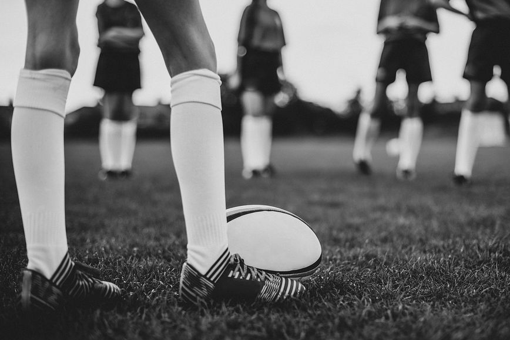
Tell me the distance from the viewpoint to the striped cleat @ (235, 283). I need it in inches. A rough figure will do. It's 39 inches away.
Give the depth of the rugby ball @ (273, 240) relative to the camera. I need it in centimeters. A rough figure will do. Roughly 113 centimeters from the viewpoint.
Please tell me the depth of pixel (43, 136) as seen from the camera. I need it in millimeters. I'd estimate 944 millimeters.
